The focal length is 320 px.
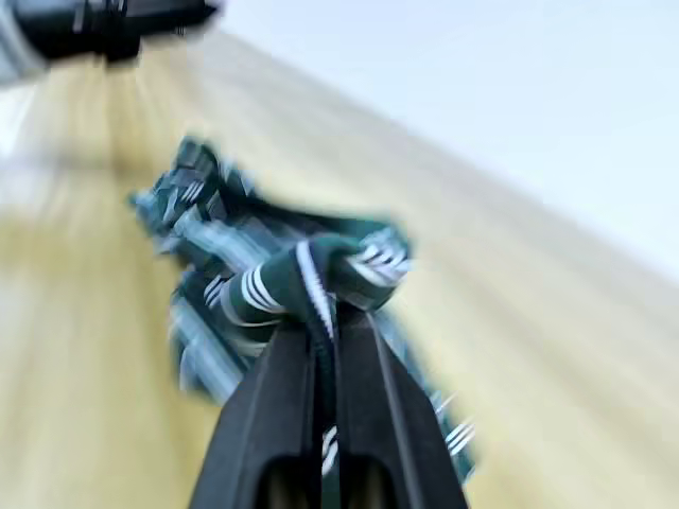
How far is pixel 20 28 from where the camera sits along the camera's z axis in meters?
0.221

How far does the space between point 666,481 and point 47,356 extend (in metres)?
0.357

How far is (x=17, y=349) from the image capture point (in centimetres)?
16.0

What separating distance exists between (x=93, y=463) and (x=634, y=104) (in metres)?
0.783

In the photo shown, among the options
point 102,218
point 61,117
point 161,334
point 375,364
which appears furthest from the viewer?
point 61,117

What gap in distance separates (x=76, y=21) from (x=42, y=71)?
0.050 m

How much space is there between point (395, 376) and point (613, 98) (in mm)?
723

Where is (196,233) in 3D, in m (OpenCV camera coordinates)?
(-0.096, -0.026, 0.217)

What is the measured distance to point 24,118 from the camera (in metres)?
0.335

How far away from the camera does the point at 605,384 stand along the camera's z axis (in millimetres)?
247

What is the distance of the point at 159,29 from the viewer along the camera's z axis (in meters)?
0.254

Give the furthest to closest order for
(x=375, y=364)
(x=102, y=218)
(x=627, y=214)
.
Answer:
(x=627, y=214)
(x=102, y=218)
(x=375, y=364)

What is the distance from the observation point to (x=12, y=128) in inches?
12.31

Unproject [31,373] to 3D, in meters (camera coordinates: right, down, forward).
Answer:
(-0.148, 0.049, 0.153)

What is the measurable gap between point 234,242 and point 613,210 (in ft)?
2.035

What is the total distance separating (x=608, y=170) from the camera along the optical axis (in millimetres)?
553

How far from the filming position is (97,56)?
0.256 metres

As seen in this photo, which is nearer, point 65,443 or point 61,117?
point 65,443

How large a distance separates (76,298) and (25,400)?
6.5cm

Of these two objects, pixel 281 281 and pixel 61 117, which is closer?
pixel 281 281

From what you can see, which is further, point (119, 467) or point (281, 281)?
point (119, 467)

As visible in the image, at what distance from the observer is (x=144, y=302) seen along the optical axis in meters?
0.201

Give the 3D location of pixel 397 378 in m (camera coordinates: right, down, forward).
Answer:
(0.012, 0.021, 0.065)
